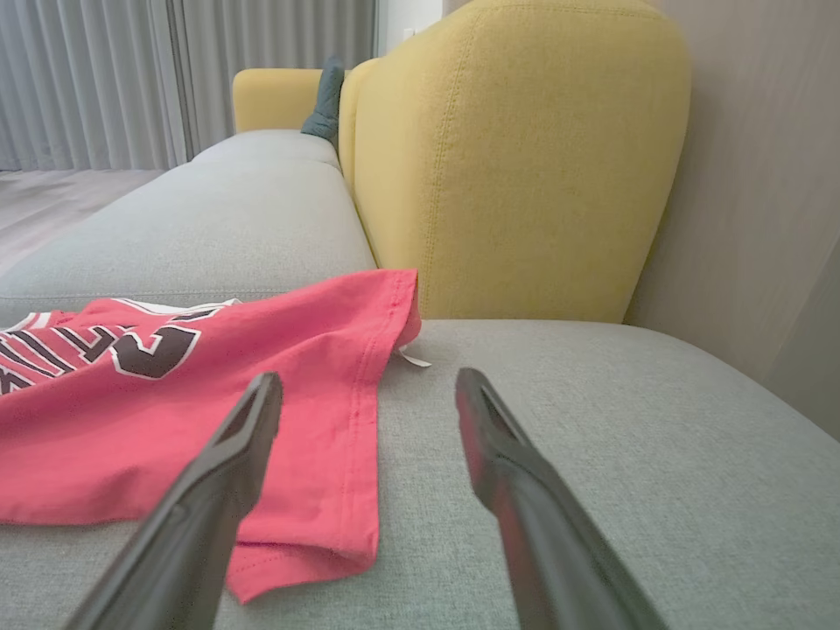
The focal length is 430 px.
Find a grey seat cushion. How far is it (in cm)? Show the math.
Pixel: (240, 230)
Opposite edges: (37, 251), (357, 217)
Apparent size = √((357 - 37)² + (251 - 217)²) = 322 px
True size ≈ 54.7 cm
Depth = focal length × true size / apparent size = 430 × 54.7 / 322 = 73.0 cm
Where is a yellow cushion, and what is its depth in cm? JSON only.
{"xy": [523, 106], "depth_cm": 43.1}
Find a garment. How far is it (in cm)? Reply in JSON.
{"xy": [37, 423], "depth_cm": 23.0}
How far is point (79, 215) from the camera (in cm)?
216.9
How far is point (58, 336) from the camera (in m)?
0.285
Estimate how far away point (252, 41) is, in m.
3.045
